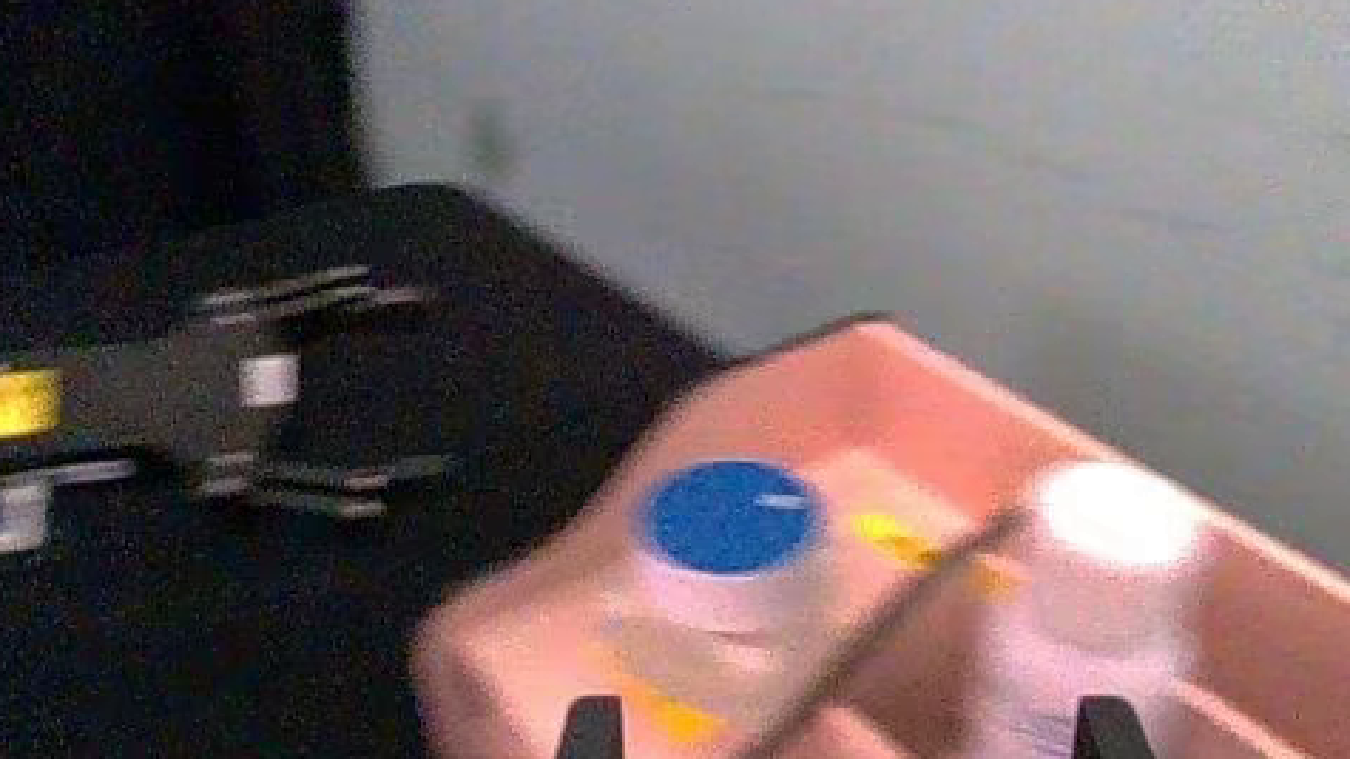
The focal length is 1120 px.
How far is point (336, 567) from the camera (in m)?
0.496
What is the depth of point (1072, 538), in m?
0.227
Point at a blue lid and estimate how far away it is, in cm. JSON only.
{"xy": [731, 518], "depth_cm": 30.9}
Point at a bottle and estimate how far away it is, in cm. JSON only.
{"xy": [1098, 621], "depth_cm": 22.9}
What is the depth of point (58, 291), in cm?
71.7
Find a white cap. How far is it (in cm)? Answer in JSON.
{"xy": [1118, 555], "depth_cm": 22.3}
